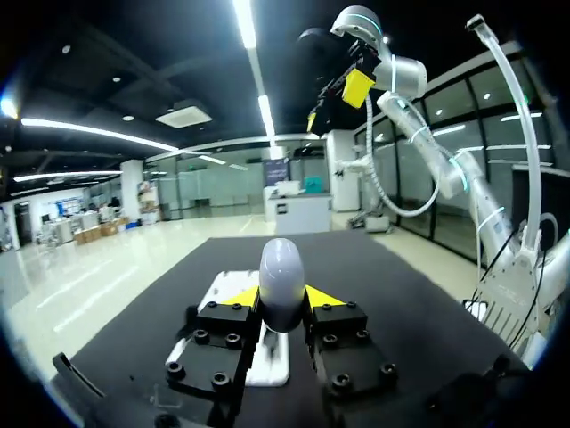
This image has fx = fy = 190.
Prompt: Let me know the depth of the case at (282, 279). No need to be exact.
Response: 10 cm

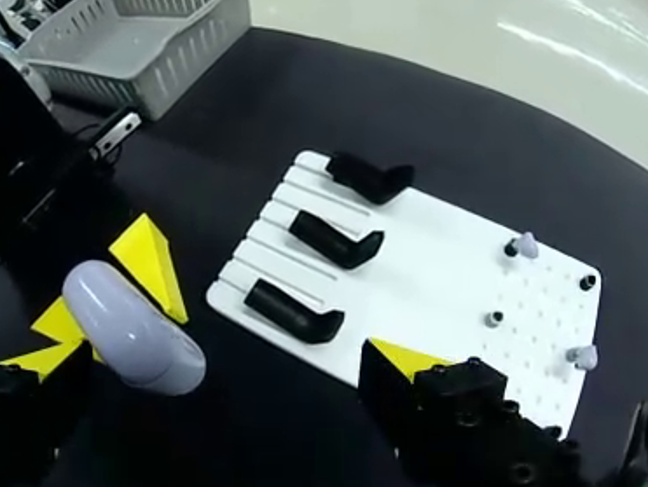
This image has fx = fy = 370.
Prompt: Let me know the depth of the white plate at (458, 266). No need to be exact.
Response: 27 cm

